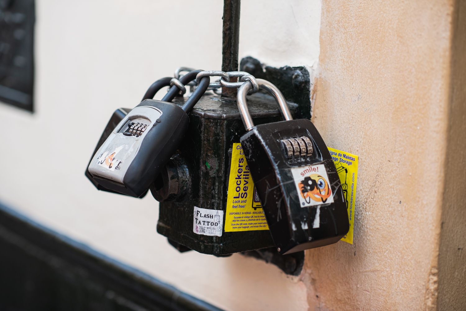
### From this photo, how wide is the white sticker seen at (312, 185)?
Roughly 3.9cm.

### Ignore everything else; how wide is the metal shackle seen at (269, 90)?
About 4.8cm, judging by the image.

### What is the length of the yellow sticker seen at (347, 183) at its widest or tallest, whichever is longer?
It's 9.4cm long.

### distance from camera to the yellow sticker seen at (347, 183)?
It's about 65.9cm away.

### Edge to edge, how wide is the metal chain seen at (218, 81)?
The metal chain seen at (218, 81): about 2.4cm.

